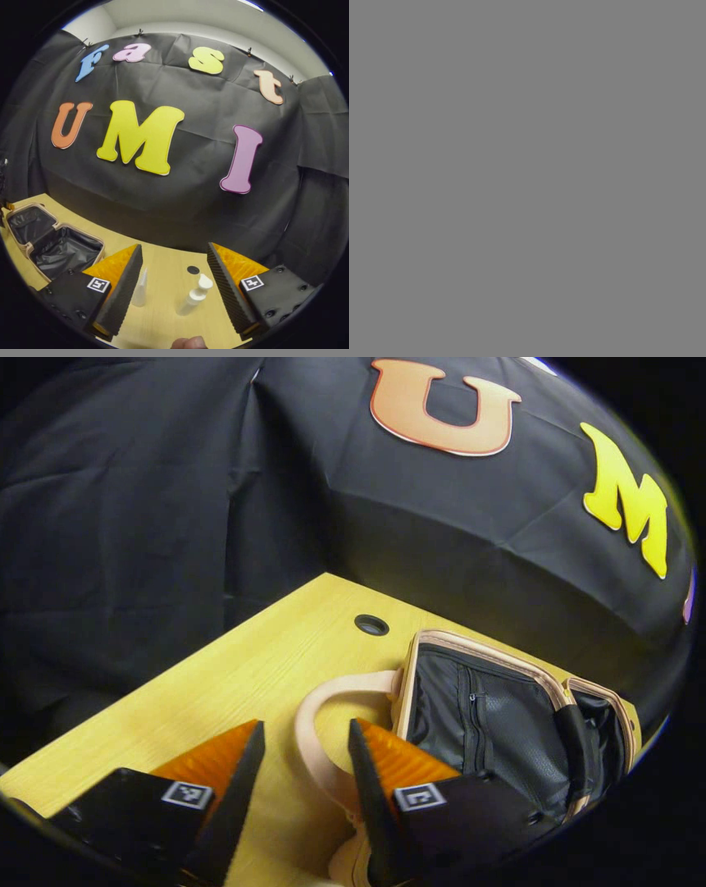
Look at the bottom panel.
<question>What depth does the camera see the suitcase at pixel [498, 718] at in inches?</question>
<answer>7.7</answer>
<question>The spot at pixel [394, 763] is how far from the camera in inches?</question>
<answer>3.8</answer>
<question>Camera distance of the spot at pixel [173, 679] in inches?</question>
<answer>6.4</answer>
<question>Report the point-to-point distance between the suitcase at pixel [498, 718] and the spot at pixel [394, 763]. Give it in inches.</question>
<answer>6.2</answer>
